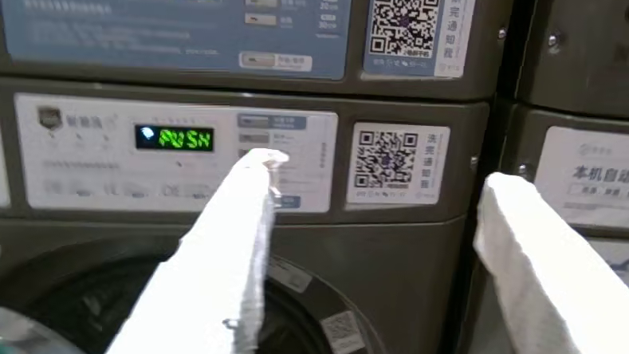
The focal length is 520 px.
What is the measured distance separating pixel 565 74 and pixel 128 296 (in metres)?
0.477

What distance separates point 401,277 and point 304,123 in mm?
208

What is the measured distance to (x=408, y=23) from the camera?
453mm

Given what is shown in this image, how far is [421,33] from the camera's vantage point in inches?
18.07

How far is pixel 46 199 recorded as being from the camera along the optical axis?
45.6cm

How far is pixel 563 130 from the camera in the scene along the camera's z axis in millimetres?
500

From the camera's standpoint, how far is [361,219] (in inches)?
20.25

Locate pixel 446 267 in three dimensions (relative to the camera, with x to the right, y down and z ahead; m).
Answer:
(0.148, 0.102, 0.574)

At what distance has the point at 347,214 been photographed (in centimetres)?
50.8

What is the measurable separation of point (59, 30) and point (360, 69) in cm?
24.2

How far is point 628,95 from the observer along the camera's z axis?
487 mm

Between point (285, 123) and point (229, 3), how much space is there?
107 mm

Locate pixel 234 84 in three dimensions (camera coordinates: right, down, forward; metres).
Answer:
(-0.066, -0.076, 0.440)

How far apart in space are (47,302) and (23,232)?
80 millimetres

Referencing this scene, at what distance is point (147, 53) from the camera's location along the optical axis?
0.425 meters

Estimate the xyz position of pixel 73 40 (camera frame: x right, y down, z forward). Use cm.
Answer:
(-18.7, -10.6, 41.5)

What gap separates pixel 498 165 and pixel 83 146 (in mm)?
408

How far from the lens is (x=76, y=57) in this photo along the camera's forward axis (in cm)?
41.9
